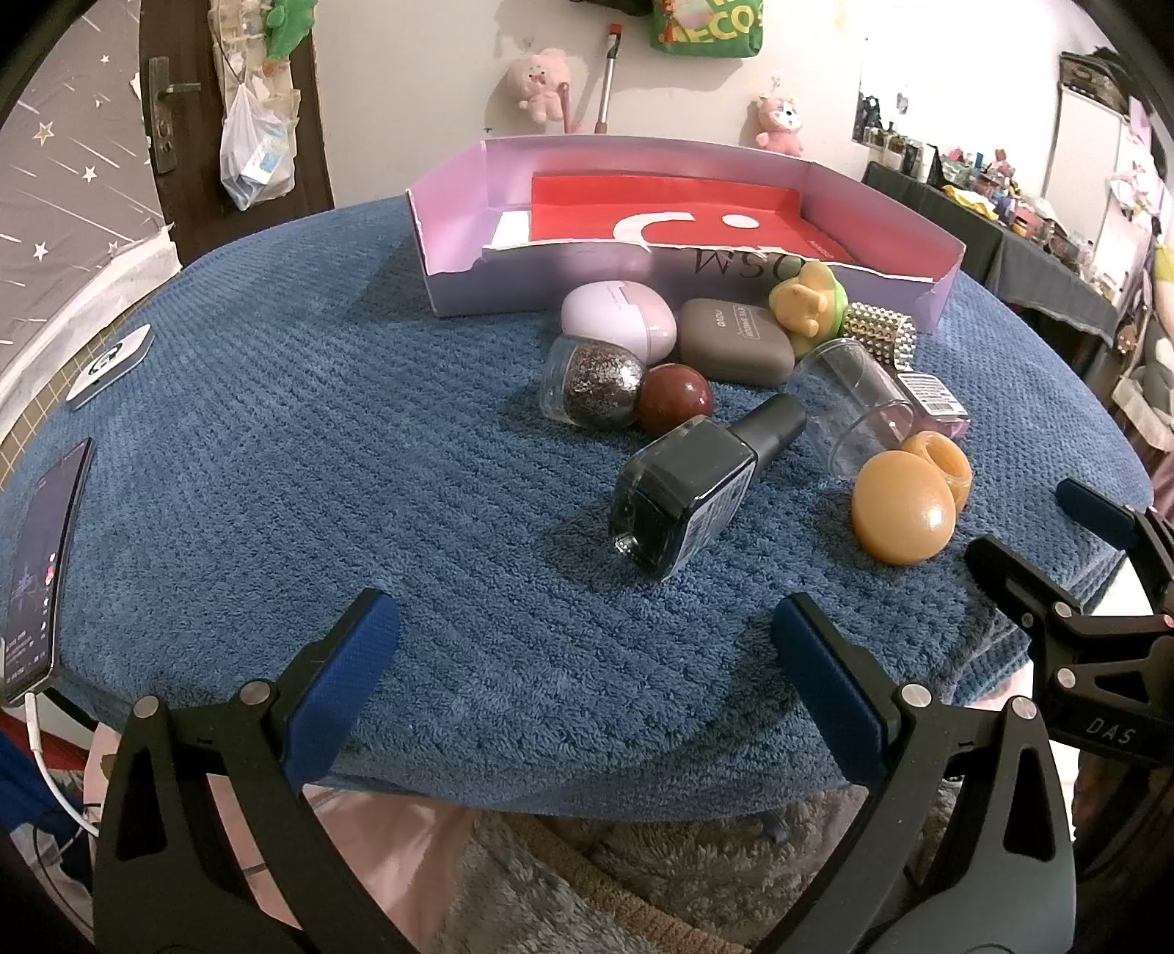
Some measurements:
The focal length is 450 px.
1. Which 3D move takes the dark nail polish bottle @ (690,492) to the pale pink case @ (617,316), stated as camera left/right, up/down and forward/back distances?
[A] 0.4 in to the left, then 2.6 in up, then 2.9 in forward [B] 0.4 in to the left, then 2.6 in down, then 2.9 in forward
A
2. Does the glitter jar stay within the width that fits between gripper fingers opened to 0.6 in?
[A] No [B] Yes
A
3. Seen from the wrist camera, is moving the brown-red ball toward the low purple box @ (470,294) a move to the right or to the left?
[A] left [B] right
A
4. From the camera's view, compared with the green-yellow toy, is the low purple box @ (470,294) right or left?
[A] right [B] left
B
5. The low purple box @ (470,294) is the target. Which way does the grey case @ (734,342) have to move in the image to reach it, right or left?
[A] right [B] left
B
6. Taking the grey case @ (734,342) as the starting point, is the dark nail polish bottle up or down in the frame?
[A] up [B] down
B
7. The dark nail polish bottle is fixed in place. Closer to the camera or farther from it: which way does the glitter jar have to go to reach it?
[A] closer [B] farther
A
